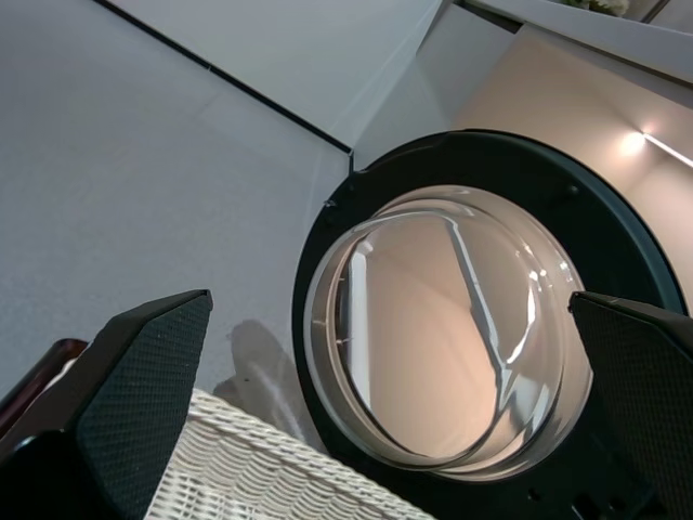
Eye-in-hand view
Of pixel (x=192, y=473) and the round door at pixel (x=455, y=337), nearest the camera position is pixel (x=192, y=473).
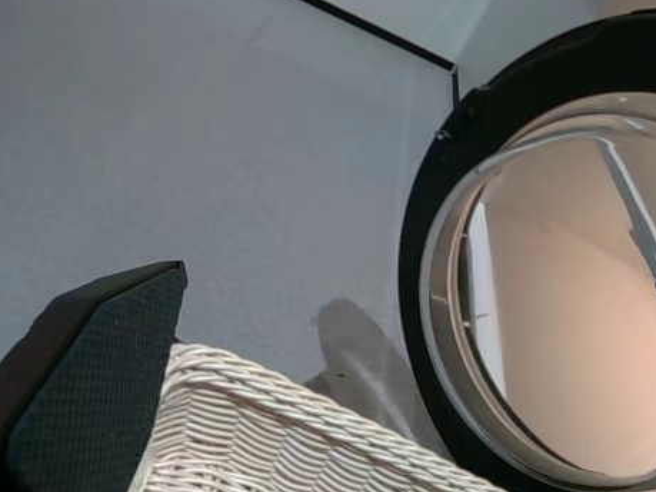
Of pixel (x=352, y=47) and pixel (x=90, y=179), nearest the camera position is pixel (x=90, y=179).
